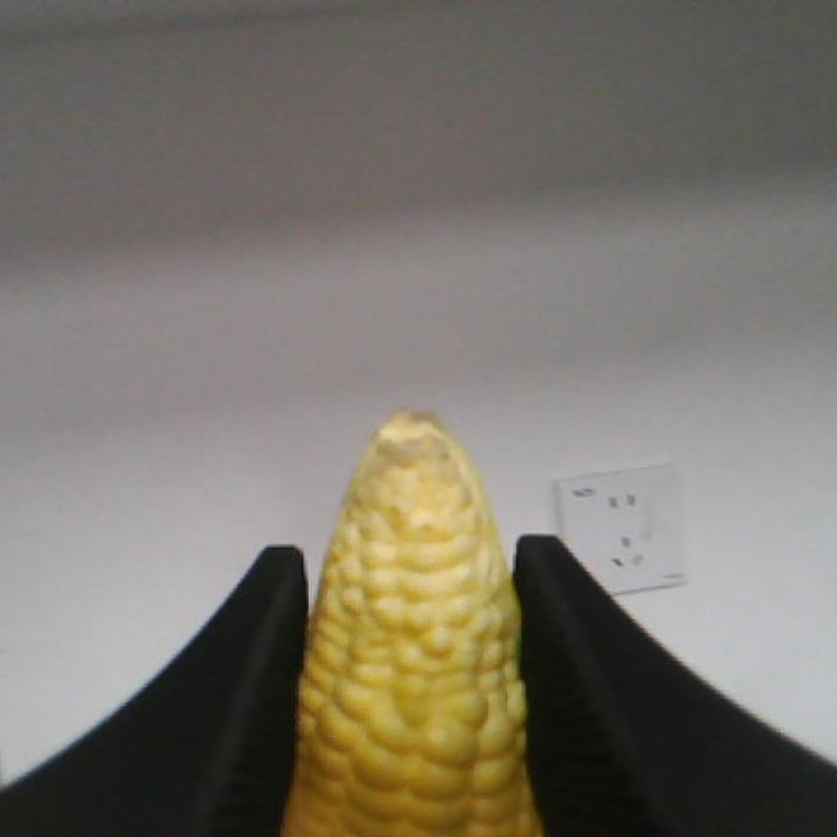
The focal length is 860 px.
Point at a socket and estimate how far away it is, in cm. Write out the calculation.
Location: (619, 525)
Edges: (614, 470), (630, 593)
Size in the image = √((630 − 614)² + (593 − 470)²) = 124 px
Physical size ≈ 9.0 cm
Depth = focal length × physical size ÷ size in the image = 860 × 9.0 ÷ 124 = 62.4 cm
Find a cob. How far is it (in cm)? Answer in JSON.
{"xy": [412, 663], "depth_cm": 9.0}
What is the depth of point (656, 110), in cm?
62.0
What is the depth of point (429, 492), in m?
0.108
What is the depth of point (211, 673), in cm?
8.5
